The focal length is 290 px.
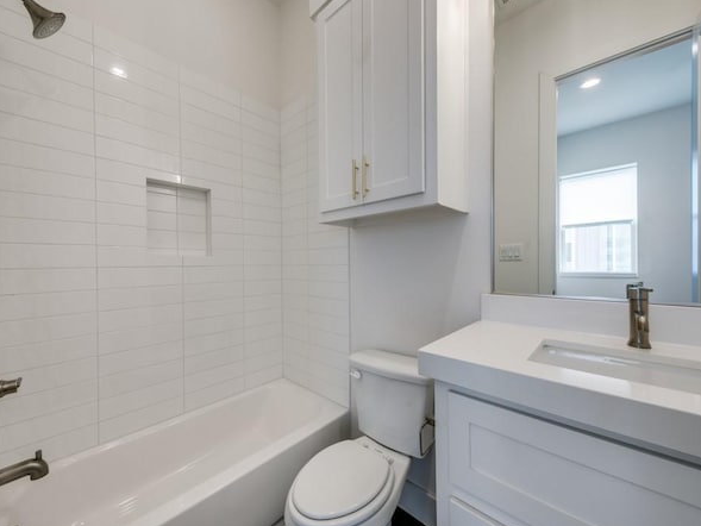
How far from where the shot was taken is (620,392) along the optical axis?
0.56 m

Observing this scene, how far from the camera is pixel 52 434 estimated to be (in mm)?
1225

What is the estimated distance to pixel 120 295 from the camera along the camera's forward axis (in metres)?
1.41

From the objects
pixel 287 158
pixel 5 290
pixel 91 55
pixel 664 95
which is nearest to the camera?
pixel 664 95

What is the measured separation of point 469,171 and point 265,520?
5.80ft

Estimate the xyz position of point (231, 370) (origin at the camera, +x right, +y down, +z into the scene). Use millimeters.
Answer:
(-777, 697, 1843)

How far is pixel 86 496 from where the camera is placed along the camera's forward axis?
125cm

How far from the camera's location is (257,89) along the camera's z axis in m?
2.01

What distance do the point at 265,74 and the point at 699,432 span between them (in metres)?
2.54

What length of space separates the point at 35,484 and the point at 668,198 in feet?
8.21

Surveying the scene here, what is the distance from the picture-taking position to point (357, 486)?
1030 mm

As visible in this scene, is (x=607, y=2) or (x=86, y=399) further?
(x=86, y=399)

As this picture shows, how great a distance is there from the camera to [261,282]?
2.01 m

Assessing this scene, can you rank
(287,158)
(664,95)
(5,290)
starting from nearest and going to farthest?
(664,95) → (5,290) → (287,158)

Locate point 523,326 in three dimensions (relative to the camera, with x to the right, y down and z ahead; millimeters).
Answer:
(635, 236, 1105)

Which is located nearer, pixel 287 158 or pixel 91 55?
pixel 91 55

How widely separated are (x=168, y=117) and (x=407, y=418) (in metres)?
1.95

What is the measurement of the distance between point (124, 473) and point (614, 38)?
2.70 m

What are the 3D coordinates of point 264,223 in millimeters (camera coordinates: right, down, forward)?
(-617, -284, 2039)

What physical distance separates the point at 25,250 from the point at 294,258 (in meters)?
1.31

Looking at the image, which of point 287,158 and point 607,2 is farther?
point 287,158

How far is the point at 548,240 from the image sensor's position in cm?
114

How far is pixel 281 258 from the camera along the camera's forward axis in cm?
214
